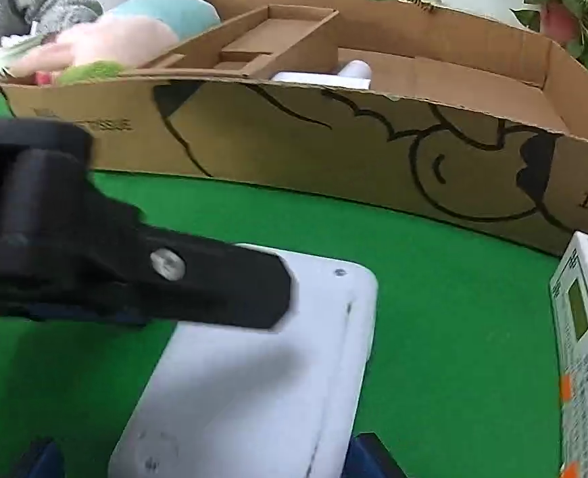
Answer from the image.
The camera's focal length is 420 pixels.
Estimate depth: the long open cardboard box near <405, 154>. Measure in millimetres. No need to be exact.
Approximately 205 mm.
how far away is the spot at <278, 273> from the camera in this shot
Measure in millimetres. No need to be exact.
Approximately 101 mm.
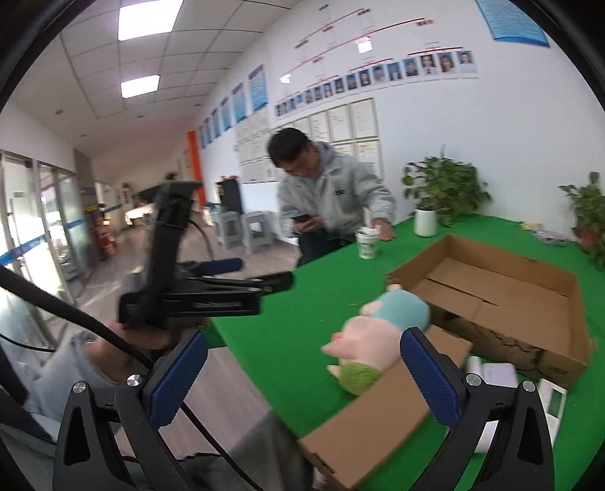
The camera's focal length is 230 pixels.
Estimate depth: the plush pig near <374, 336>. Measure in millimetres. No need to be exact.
Approximately 300 mm.
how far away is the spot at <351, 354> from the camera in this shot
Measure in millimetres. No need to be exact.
Approximately 301 mm.
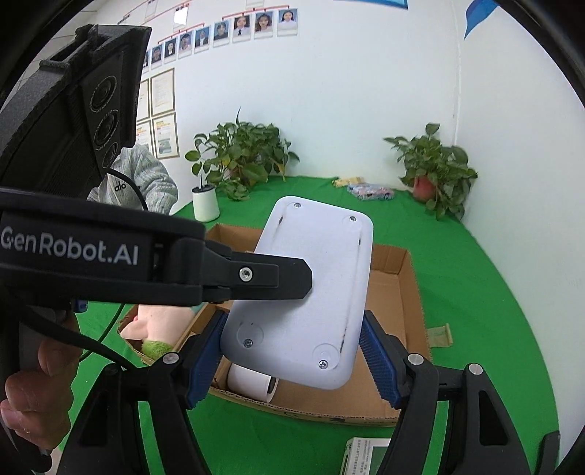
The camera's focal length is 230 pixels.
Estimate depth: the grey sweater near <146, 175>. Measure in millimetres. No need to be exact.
Approximately 786 mm.
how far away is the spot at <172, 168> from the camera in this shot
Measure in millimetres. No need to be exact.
Approximately 1365 mm.
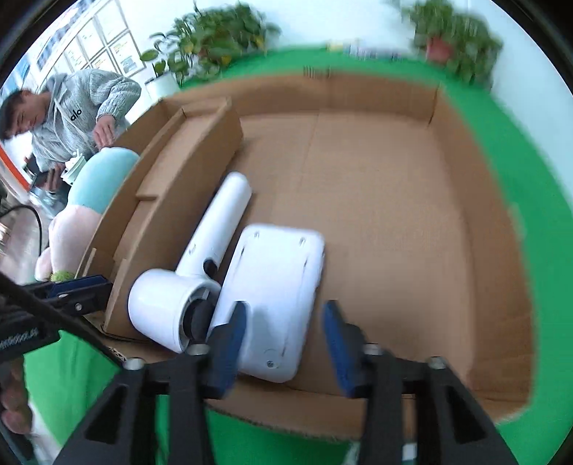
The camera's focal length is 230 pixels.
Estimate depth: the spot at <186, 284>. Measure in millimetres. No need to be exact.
Approximately 136 mm.
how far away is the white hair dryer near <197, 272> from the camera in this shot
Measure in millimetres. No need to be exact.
Approximately 153 mm.
